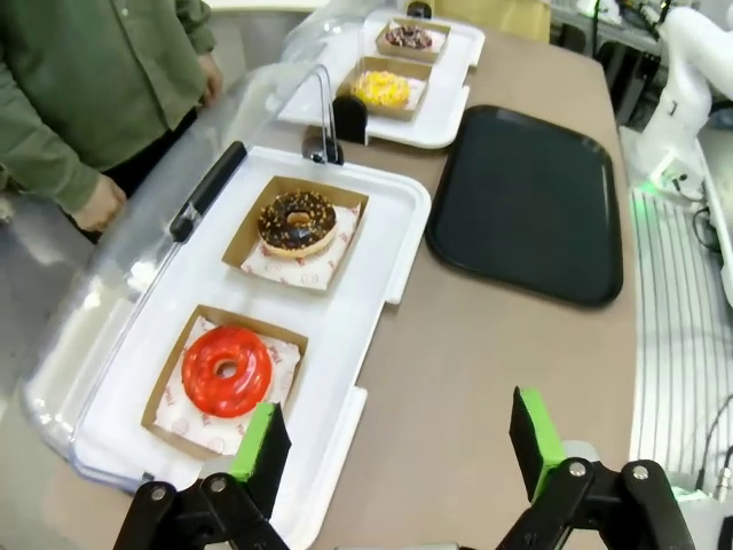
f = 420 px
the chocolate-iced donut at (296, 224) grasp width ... 0.09 metres.
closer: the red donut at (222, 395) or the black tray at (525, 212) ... The red donut.
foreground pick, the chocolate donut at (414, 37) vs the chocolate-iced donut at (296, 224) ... The chocolate-iced donut.
